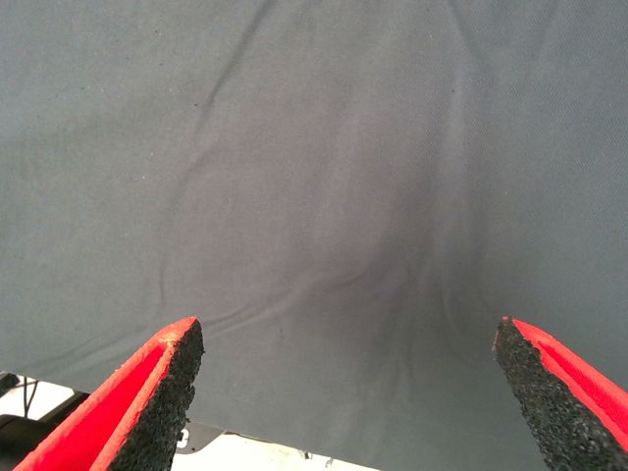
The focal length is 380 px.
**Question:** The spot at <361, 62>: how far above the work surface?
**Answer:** 0.0 in

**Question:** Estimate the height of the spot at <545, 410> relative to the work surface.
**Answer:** 6.0 in

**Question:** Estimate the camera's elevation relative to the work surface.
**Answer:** 8.6 in

